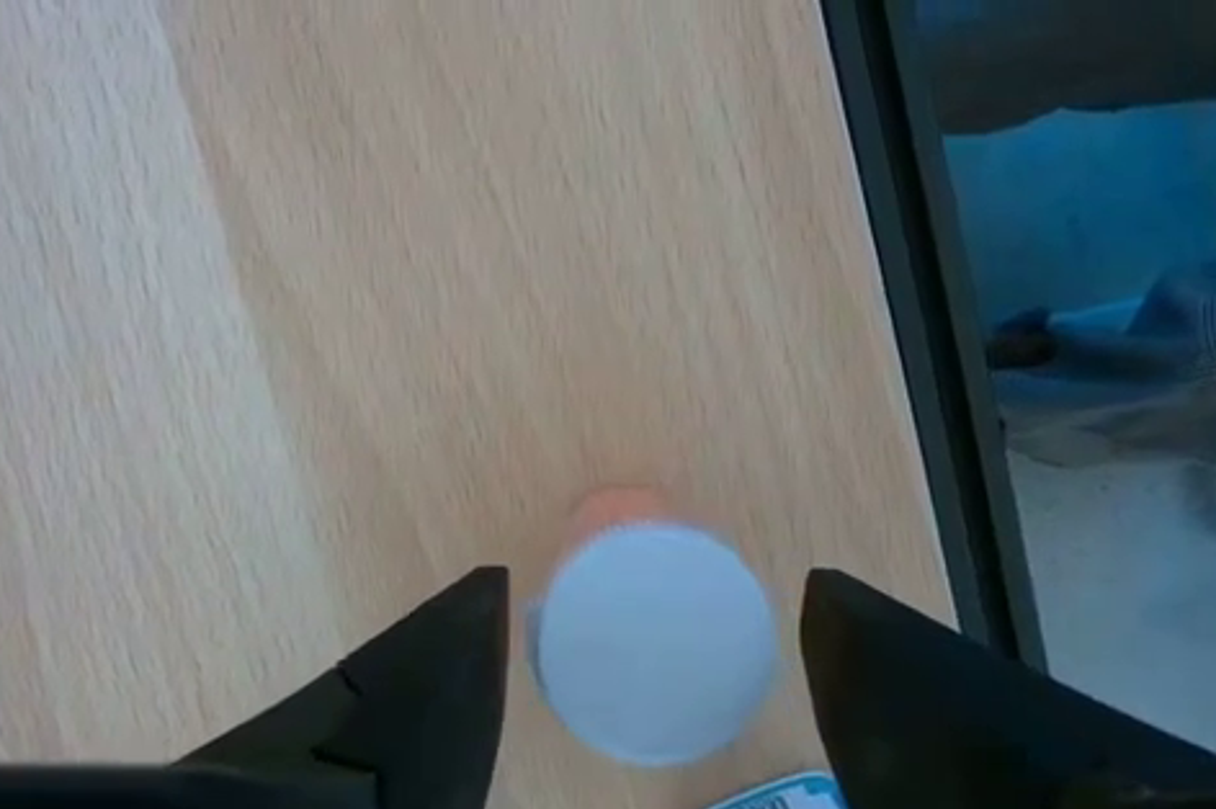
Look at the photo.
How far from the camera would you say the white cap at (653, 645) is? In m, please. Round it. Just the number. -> 0.09
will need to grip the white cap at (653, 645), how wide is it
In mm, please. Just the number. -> 27
